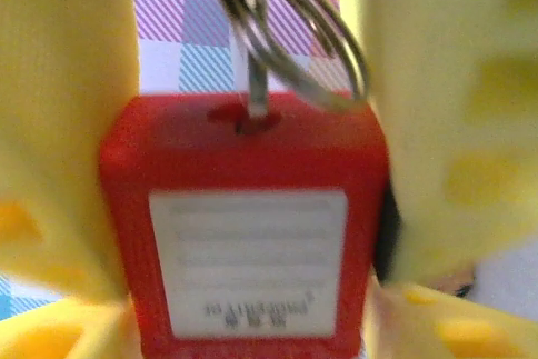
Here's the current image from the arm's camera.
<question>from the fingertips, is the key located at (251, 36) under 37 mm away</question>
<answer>No</answer>
